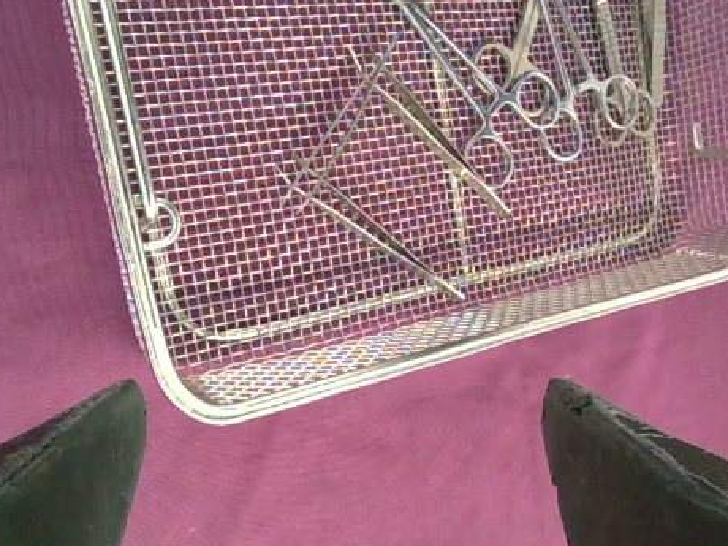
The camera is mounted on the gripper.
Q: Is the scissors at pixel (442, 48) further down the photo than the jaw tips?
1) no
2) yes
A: 1
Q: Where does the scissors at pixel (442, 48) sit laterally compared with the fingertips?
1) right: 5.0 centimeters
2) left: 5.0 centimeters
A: 1
